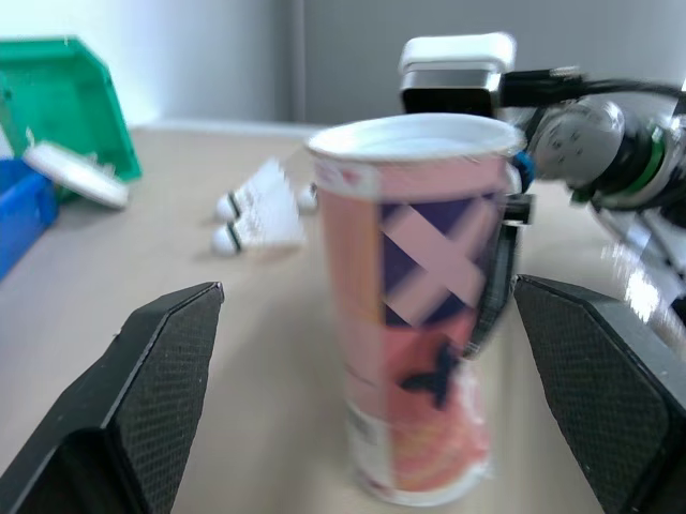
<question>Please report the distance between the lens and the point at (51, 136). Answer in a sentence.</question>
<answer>The camera is 19.2 inches from the point at (51, 136).</answer>
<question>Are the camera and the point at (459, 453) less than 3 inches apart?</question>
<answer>no</answer>
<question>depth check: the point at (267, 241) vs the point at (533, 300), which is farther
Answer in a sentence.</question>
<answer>The point at (267, 241) is further away.</answer>
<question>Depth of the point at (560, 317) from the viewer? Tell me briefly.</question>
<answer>Depth: 3.2 inches.</answer>
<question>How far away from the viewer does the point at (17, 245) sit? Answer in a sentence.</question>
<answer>The point at (17, 245) sits about 14.6 inches away.</answer>
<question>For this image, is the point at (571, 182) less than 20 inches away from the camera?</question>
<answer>yes</answer>
